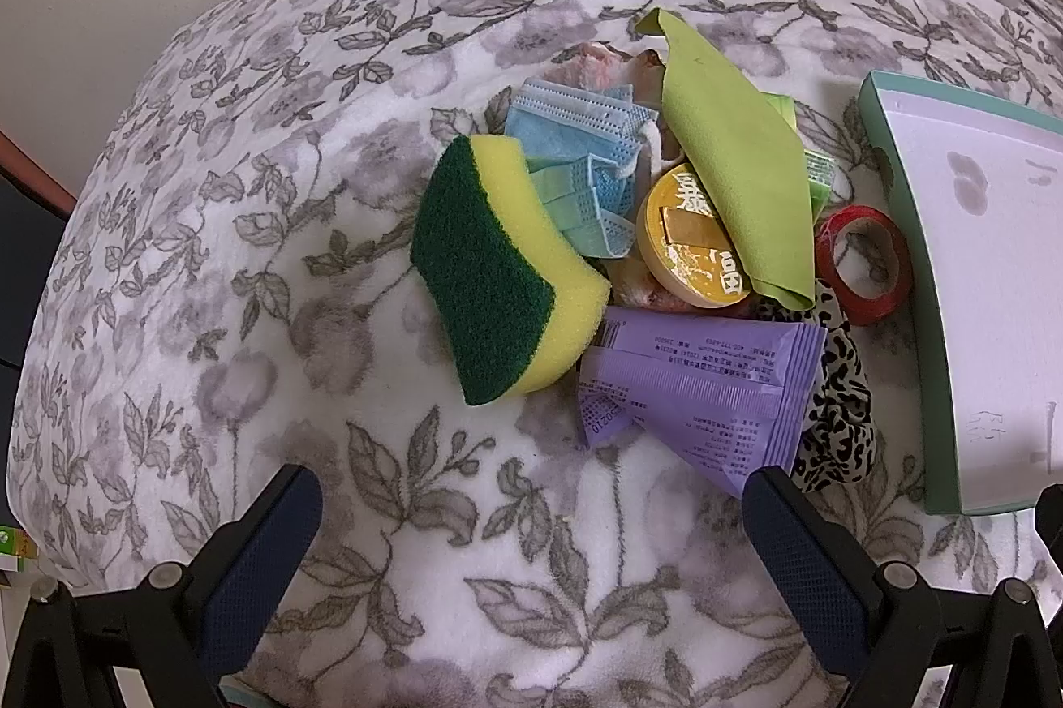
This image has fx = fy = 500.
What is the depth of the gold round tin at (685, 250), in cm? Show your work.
Physical size ≈ 4.4 cm
Edges: (652, 188), (717, 309)
Apparent size = √((717 − 652)² + (309 − 188)²) = 137 px
Depth = focal length × physical size ÷ apparent size = 500 × 4.4 ÷ 137 = 16.1 cm
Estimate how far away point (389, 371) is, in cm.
23.5
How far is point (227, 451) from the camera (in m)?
0.241
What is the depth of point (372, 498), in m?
0.215
